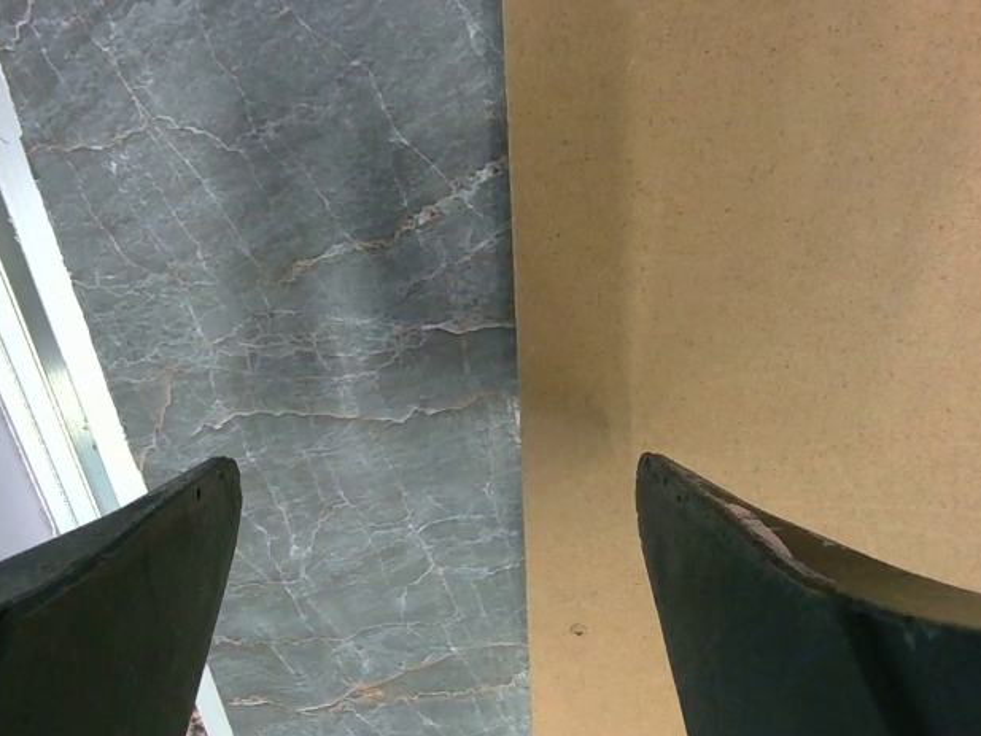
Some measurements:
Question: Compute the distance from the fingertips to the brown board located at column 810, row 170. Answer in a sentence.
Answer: That's about 9.6 cm.

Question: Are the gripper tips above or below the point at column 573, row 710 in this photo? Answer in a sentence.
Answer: The gripper tips appear above the point at column 573, row 710 in the photo.

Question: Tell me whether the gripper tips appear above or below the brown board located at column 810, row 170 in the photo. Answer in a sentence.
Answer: In the photo, the gripper tips are below the brown board located at column 810, row 170.

